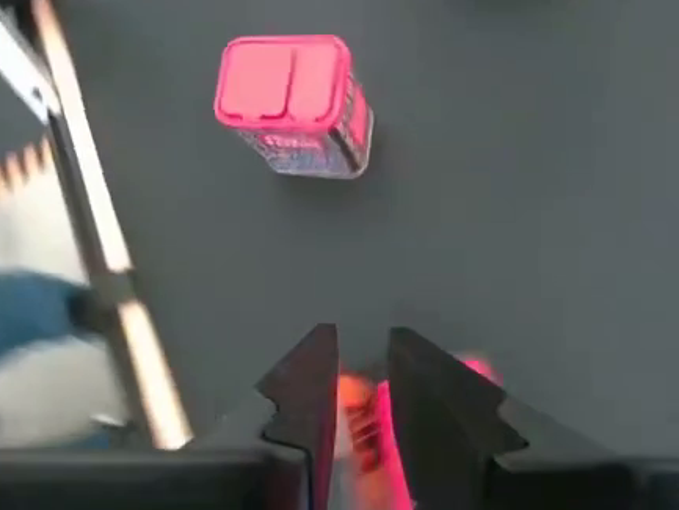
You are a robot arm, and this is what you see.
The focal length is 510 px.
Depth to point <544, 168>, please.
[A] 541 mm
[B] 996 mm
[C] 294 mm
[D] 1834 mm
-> C
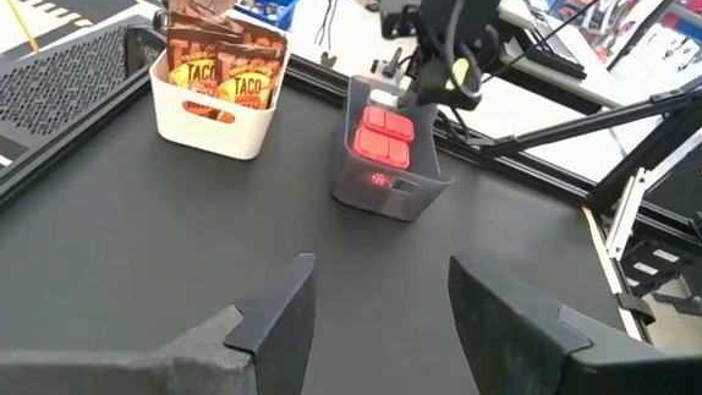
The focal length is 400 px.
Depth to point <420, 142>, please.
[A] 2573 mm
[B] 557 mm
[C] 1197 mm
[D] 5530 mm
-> B
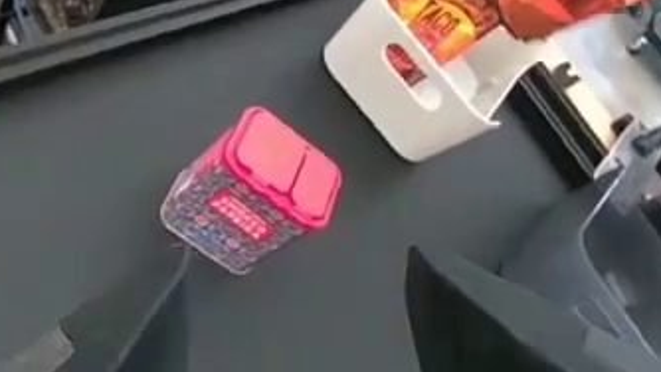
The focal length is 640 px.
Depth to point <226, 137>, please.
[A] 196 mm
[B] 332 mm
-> B
